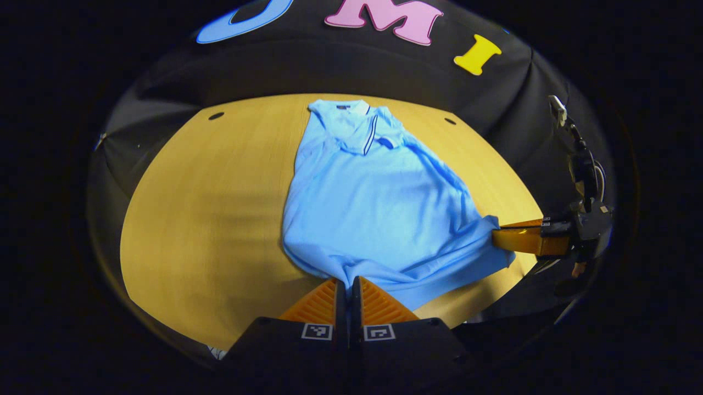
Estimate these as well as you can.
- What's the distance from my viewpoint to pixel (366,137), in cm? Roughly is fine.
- It's roughly 33 centimeters from the lens.
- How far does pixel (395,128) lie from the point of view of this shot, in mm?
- Maybe 391 millimeters.
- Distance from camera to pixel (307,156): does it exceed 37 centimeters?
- nope
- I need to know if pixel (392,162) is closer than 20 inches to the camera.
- yep
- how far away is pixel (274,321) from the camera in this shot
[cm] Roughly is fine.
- The camera is 6 centimeters from pixel (274,321).
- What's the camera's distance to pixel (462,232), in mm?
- Close to 219 millimeters.
